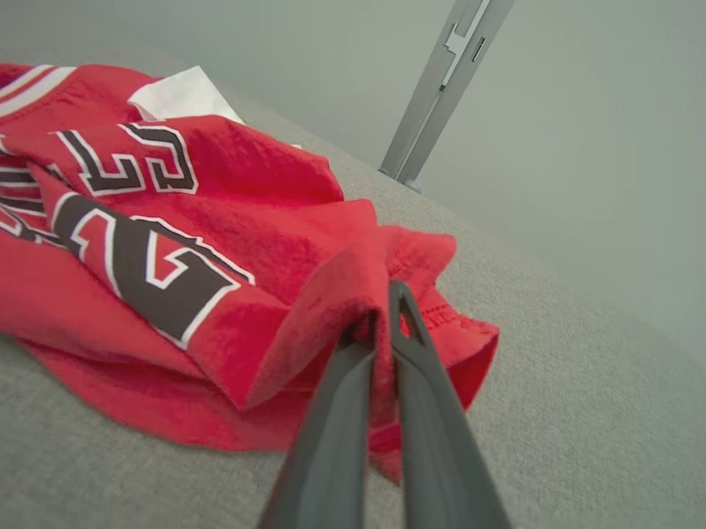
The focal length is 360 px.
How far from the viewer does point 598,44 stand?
1.489ft

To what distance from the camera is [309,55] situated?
0.585 metres

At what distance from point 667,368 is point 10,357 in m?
0.456

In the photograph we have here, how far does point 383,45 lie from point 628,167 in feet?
1.341

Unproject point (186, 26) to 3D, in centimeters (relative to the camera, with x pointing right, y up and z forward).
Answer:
(-29.0, 41.7, 62.9)

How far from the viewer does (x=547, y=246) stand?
1.986 ft

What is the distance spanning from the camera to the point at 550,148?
53.3 cm

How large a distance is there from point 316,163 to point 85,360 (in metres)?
0.148

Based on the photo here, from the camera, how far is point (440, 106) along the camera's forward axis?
22.02 inches

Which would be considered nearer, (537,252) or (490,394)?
(490,394)

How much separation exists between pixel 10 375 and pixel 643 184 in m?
0.693

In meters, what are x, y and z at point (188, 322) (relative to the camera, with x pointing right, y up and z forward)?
(-0.062, -0.022, 0.138)

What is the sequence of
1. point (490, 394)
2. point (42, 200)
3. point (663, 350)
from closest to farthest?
point (42, 200) < point (490, 394) < point (663, 350)

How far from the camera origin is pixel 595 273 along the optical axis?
59.7cm

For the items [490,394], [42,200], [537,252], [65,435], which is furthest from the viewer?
[537,252]

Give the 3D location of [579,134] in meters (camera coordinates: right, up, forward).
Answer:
(0.333, 0.192, 0.511)

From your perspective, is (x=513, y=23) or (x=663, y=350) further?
(x=513, y=23)

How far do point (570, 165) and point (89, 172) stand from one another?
59.3 cm

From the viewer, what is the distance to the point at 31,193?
169 mm

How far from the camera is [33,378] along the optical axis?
5.27 inches

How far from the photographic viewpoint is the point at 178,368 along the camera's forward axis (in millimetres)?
140

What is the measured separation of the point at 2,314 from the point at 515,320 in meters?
0.283
